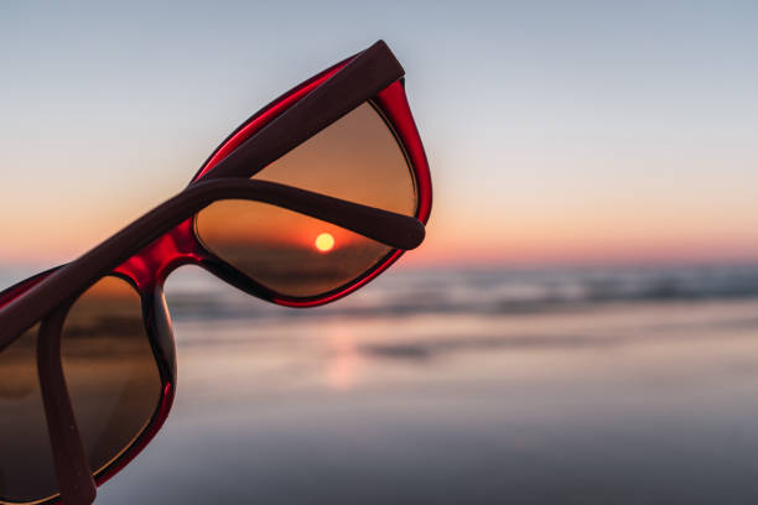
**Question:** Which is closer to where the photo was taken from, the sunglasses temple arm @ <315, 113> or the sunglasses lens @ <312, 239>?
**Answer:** sunglasses temple arm

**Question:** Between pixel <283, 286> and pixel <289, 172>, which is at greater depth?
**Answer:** pixel <283, 286>

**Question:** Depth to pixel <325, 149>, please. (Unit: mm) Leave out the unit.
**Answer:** 188

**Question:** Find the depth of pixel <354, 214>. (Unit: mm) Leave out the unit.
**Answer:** 155

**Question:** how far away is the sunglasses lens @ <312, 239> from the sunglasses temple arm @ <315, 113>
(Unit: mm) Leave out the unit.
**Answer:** 41

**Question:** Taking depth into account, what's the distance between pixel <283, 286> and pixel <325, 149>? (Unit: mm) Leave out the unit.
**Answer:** 43

